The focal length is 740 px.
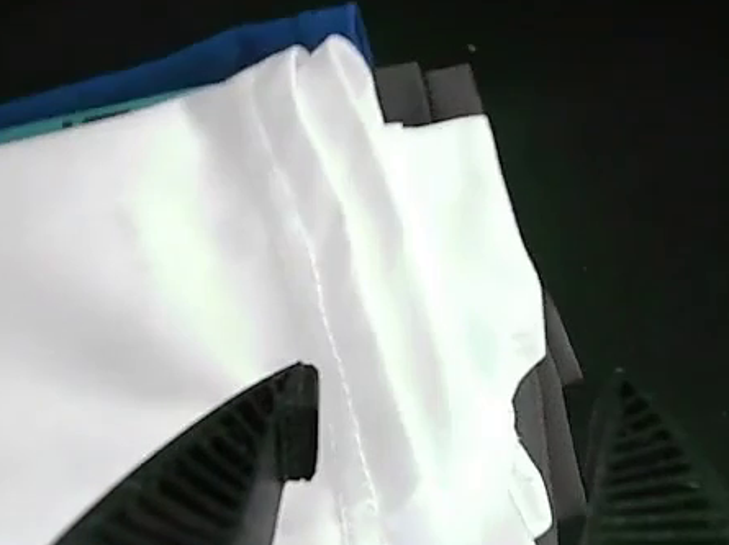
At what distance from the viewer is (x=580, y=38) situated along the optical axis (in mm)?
270

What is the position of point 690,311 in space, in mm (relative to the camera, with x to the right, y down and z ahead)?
(113, 14, 262)

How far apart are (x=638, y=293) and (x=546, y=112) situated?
0.232 feet

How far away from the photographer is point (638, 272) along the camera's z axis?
0.262 meters

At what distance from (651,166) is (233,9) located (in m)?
0.156

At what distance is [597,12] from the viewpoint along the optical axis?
272 mm

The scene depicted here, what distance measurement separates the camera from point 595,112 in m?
0.267

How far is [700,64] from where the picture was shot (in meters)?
0.275

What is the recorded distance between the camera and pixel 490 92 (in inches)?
10.34

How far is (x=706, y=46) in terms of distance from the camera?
0.276 meters

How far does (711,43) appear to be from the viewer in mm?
277

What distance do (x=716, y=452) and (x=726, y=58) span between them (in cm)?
14.1

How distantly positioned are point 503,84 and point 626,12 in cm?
5.5

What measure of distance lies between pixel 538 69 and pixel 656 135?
4.8 centimetres

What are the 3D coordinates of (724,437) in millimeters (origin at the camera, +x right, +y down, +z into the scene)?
(122, 56, 258)

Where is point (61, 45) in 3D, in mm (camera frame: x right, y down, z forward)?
(-98, -74, 239)

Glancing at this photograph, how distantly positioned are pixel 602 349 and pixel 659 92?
9.6 cm

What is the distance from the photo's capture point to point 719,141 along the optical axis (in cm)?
27.2
